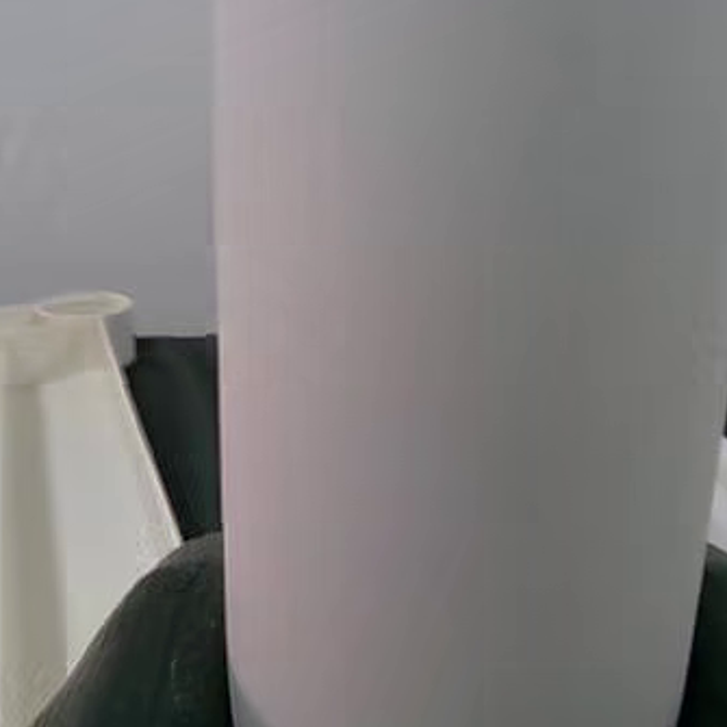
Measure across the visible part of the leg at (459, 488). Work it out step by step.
Real size ≈ 3.4 cm
Opposite edges: (224, 488), (712, 488)
Size in the image = 712 − 224 = 488 px
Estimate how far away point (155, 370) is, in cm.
49.8
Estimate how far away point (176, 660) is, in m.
0.065
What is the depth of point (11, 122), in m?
0.498
